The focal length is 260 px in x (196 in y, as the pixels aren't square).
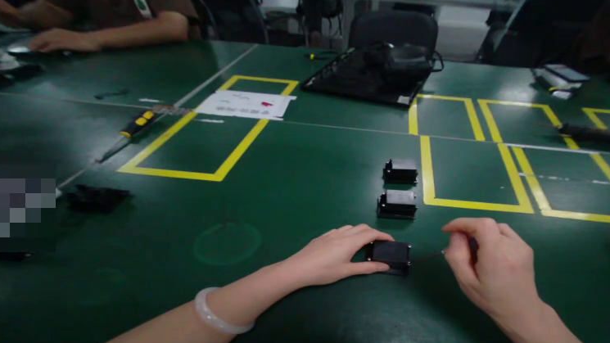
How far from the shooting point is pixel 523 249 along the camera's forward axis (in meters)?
0.168

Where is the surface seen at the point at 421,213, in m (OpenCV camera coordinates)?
(0.190, 0.087, 0.395)

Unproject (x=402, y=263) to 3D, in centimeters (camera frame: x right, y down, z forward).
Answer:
(12.1, 15.1, 29.0)

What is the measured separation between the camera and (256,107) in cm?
76.3

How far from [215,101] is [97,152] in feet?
1.043

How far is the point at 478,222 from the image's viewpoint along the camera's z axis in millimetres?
177

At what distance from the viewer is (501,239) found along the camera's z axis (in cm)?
17.0

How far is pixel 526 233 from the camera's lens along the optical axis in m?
0.332

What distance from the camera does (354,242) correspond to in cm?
28.4

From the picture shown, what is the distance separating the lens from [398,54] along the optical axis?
84.0 centimetres

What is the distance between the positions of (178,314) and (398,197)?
12.78 inches

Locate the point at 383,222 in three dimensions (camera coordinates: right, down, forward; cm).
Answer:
(12.3, 10.5, 38.4)

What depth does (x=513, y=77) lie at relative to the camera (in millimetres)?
1708

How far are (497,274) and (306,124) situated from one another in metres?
0.575

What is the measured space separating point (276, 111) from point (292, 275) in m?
0.589

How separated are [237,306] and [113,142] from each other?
574mm

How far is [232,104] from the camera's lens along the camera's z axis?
0.784 meters
